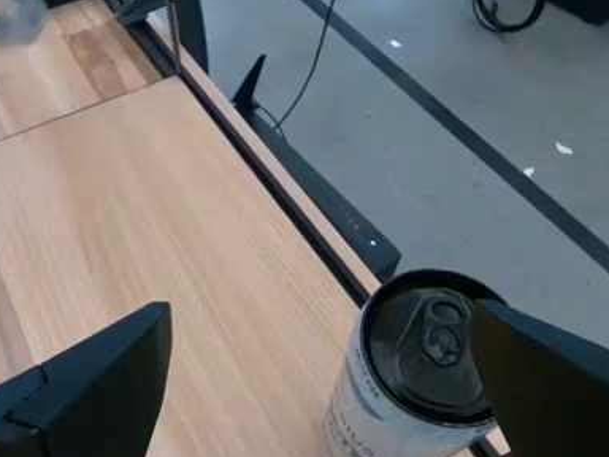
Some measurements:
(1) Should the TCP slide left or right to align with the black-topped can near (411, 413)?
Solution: right
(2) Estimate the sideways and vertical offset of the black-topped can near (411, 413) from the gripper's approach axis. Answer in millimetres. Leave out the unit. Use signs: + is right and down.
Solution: 29, 49
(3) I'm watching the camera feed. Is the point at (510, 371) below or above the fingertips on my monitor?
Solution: below
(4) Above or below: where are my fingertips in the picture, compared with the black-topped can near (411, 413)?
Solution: above
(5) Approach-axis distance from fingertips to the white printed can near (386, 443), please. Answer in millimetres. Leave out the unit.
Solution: 45
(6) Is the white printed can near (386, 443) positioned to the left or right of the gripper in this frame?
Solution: right
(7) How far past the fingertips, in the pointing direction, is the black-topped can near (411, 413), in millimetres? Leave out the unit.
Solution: 28
